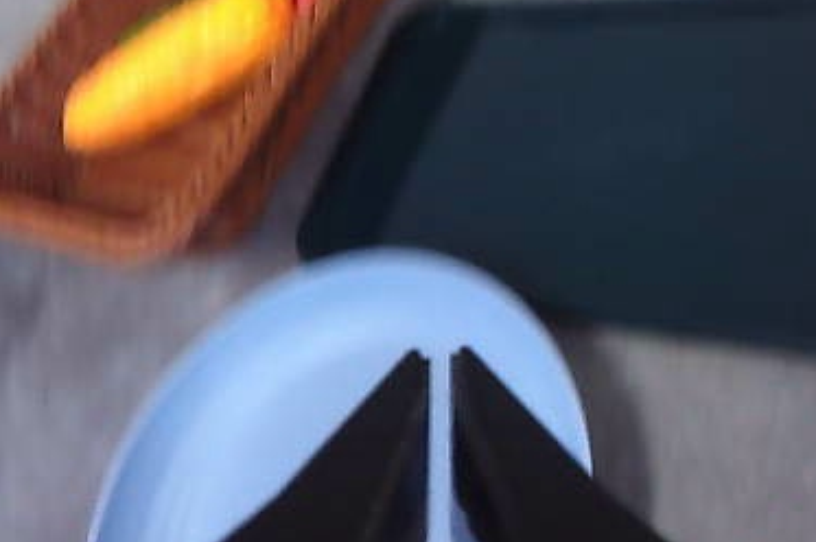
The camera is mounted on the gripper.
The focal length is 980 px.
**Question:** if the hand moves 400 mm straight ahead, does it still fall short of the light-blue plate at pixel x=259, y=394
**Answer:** No

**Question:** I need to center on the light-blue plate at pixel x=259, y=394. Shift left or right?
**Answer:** Left, judging by the image.

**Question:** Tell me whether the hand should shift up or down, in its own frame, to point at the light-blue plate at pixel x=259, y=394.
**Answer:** To aim directly at the light-blue plate at pixel x=259, y=394, the end effector must shift, in its own frame, down.

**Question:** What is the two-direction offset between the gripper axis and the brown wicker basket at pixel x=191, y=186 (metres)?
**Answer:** Move 0.101 m to the left and 0.093 m down.

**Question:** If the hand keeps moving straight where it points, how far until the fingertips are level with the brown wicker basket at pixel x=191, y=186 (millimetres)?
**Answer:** 269 mm.

